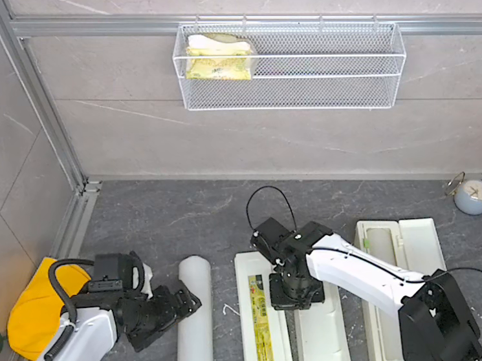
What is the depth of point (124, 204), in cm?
118.7
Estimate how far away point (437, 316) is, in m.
0.645
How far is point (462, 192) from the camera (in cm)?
115.4
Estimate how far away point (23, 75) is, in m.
0.996
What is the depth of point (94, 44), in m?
0.985
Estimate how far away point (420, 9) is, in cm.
92.3
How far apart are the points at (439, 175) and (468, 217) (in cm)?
14.4
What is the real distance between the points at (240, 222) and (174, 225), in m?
0.160
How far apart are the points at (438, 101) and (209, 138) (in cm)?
55.5
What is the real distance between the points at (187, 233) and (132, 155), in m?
0.270
